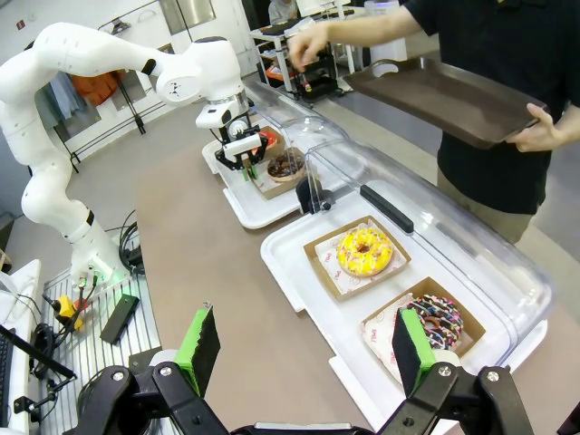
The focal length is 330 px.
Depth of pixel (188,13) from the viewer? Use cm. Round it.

324 cm

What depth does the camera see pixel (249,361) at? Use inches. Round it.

19 in

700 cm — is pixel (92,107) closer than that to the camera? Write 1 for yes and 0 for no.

1

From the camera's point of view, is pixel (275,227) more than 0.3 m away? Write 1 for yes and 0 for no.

1

